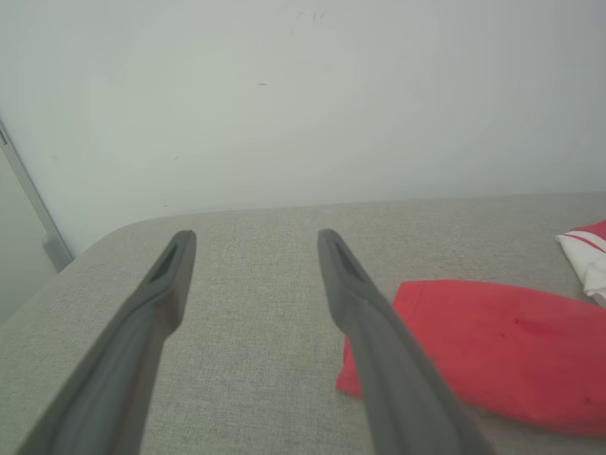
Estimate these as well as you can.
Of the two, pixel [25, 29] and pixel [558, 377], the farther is pixel [25, 29].
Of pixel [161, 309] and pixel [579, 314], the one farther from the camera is pixel [579, 314].
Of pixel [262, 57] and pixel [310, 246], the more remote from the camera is pixel [262, 57].
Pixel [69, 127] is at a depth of 0.606m.
